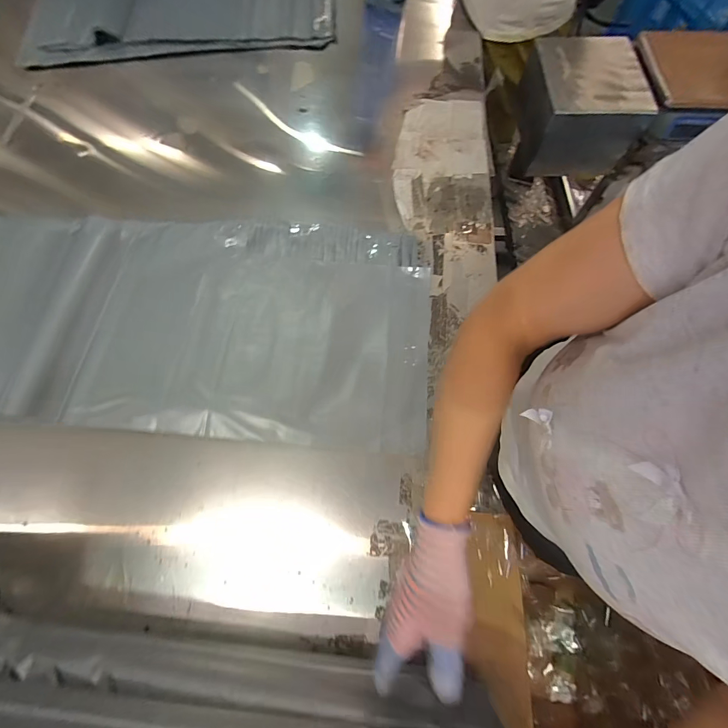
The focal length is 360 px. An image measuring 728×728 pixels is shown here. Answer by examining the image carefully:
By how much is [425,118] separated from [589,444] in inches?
32.54

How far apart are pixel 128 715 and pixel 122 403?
0.362m

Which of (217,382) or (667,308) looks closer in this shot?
(667,308)

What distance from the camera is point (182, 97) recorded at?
1.033 meters

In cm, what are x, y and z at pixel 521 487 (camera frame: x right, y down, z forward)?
(18.4, 14.4, 42.2)

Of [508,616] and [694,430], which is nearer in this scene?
[694,430]

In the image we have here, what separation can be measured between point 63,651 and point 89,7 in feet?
5.125

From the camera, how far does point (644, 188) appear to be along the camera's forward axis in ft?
0.685

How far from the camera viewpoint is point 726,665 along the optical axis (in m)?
0.200

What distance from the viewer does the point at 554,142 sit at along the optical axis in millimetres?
772

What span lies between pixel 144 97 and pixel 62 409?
96.6 cm

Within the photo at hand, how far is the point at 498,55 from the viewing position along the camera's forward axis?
94.2 cm

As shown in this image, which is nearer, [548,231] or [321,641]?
[321,641]

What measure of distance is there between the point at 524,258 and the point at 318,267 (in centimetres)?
68.9

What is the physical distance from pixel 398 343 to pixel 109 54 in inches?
40.60

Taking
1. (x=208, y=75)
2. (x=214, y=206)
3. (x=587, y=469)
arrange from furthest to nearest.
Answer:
1. (x=214, y=206)
2. (x=208, y=75)
3. (x=587, y=469)

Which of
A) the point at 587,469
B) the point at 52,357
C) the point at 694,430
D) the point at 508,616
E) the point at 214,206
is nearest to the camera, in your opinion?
the point at 694,430

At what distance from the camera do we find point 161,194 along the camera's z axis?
1.870 m

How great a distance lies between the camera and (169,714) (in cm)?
32.3

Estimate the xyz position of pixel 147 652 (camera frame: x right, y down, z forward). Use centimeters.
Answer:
(-23.7, 31.6, 39.5)

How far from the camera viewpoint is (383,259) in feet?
2.087

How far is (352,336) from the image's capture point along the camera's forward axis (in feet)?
1.976

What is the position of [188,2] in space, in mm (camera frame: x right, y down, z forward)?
(-506, -1044, 1041)
